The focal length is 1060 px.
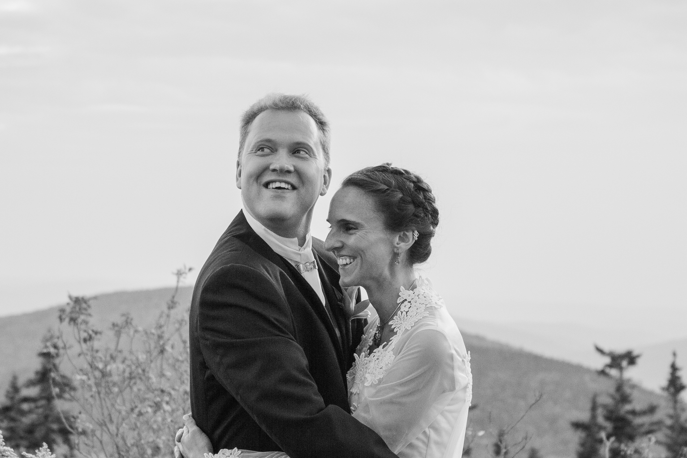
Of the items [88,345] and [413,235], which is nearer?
[413,235]

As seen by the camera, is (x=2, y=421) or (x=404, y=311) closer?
(x=404, y=311)

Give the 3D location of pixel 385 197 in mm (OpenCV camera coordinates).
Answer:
(149, -111, 3796)

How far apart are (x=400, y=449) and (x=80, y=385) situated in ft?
14.7

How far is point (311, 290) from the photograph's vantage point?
12.7 ft

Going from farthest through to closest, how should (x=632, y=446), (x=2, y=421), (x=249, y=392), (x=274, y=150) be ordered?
(x=2, y=421) > (x=632, y=446) > (x=274, y=150) > (x=249, y=392)

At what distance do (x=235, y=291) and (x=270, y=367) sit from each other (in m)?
0.31

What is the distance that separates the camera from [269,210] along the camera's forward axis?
12.9 ft

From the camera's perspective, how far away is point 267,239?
12.8ft

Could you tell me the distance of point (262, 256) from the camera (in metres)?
3.75

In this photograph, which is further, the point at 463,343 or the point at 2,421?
the point at 2,421

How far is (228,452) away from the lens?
11.8 feet

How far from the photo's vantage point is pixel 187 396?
756 cm

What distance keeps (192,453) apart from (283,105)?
1379 mm

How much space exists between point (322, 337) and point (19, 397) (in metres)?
27.9

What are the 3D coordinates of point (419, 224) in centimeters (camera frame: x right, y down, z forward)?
(28, -2, 385)

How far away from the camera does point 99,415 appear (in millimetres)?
7581

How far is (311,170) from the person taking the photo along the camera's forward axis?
13.4 feet

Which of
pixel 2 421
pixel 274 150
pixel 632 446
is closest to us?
pixel 274 150

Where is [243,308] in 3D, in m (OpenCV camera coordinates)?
(-0.33, 0.27, 3.51)

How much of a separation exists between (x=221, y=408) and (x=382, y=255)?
795 mm

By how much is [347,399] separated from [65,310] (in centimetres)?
403

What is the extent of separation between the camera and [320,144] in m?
4.18
